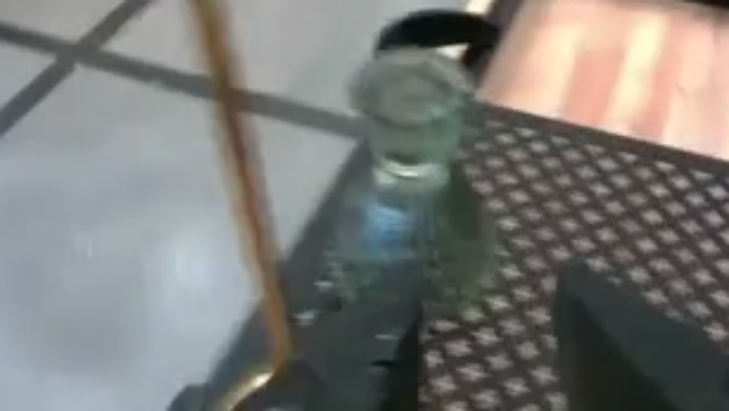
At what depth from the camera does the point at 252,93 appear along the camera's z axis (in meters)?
1.911

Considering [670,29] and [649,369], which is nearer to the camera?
[649,369]

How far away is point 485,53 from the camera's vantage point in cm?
60.0

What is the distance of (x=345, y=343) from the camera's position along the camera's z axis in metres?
0.080

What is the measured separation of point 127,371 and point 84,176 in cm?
53.1

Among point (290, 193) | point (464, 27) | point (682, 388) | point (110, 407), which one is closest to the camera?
point (682, 388)

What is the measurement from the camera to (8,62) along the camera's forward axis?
2049 mm

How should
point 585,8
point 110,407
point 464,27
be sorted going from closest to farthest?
point 464,27
point 585,8
point 110,407

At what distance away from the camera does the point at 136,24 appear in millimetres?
2135

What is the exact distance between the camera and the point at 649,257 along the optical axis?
0.449 metres

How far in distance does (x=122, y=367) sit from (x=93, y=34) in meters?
1.059

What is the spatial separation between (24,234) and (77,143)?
271mm

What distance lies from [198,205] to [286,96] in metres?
0.387

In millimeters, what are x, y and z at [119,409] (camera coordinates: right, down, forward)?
(-417, 350, 1365)

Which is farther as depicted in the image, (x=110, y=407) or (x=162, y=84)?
(x=162, y=84)

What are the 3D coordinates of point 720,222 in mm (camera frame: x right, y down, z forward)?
(223, 10, 464)

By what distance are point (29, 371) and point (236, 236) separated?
17.57 inches

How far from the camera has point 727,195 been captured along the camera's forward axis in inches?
18.85

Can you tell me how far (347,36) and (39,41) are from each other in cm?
82.7

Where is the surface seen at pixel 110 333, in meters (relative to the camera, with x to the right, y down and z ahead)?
(-0.467, 0.236, 1.471)

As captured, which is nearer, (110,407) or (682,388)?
(682,388)

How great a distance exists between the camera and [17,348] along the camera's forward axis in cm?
146.3

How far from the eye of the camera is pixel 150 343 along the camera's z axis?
1.448 metres
